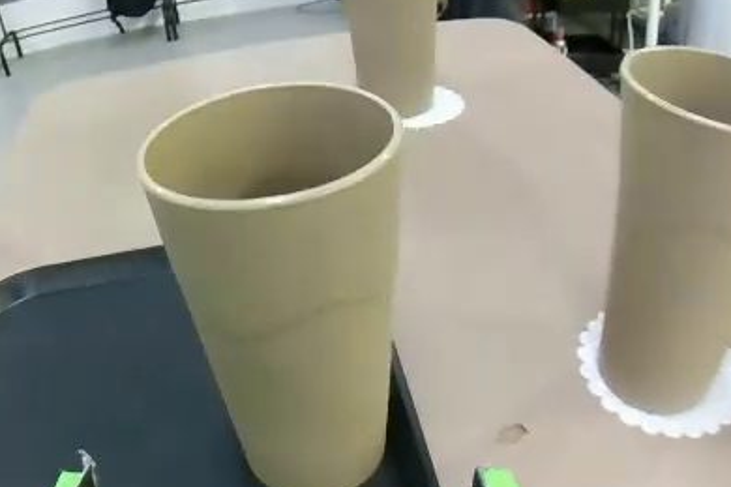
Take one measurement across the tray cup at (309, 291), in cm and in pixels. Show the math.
Actual size ≈ 7.0 cm
Edges: (183, 287), (393, 295)
Size in pixels = √((393 − 183)² + (295 − 287)²) = 210 px
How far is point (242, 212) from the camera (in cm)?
18.3
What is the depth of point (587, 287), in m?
0.371
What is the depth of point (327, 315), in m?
0.212
